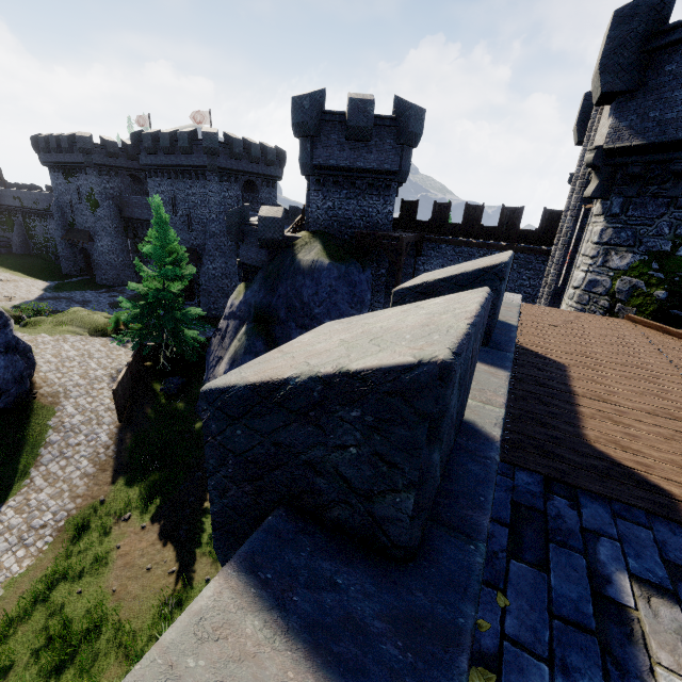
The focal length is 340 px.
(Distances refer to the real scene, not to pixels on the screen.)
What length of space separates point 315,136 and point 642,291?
1591 centimetres

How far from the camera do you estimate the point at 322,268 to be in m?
18.0

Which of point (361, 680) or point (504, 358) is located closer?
point (361, 680)

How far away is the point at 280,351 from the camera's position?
212 cm

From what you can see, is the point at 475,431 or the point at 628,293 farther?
the point at 628,293

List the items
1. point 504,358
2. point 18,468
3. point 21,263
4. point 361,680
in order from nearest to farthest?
point 361,680 < point 504,358 < point 18,468 < point 21,263

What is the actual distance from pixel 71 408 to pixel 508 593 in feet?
71.0

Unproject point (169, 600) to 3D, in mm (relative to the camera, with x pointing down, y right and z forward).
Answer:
(8513, -5611, 11188)

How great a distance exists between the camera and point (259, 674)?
1100 mm

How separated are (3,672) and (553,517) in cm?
1470

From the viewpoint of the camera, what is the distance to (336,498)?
5.01 feet

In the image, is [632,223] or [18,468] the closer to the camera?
[632,223]

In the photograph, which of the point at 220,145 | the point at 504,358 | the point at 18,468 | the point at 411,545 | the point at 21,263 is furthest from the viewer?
the point at 21,263

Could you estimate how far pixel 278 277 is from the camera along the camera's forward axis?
19406mm

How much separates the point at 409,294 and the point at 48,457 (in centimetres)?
1914

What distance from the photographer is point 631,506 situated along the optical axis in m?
3.23

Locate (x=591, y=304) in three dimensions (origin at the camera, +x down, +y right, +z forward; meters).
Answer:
(-1.17, 8.02, 10.90)

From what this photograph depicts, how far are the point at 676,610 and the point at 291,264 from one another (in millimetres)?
18519

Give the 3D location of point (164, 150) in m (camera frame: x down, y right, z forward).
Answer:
(-18.37, -17.03, 32.94)

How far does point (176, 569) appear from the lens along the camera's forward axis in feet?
39.6

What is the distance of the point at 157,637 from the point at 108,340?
19.6 meters

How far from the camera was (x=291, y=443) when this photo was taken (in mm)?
1560

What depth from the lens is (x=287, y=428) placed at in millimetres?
1543
